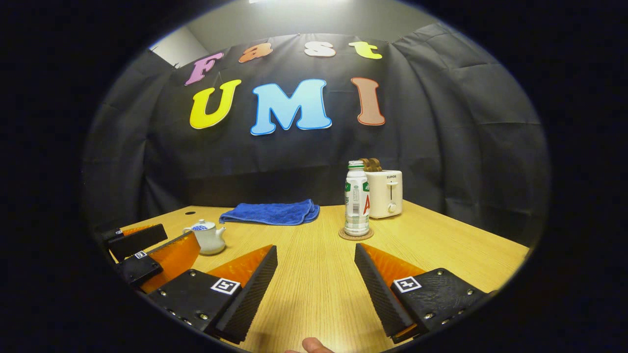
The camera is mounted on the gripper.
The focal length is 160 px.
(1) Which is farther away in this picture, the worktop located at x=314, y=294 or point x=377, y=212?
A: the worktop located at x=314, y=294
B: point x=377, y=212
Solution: B
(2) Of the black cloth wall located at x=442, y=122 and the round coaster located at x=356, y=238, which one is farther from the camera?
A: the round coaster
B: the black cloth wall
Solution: B
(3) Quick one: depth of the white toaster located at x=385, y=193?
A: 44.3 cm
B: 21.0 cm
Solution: A
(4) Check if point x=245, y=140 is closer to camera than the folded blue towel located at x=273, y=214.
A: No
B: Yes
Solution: A
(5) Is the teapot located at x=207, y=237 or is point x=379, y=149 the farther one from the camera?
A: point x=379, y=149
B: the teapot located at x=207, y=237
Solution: A
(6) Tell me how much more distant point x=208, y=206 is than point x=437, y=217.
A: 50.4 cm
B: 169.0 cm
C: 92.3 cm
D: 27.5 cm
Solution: D
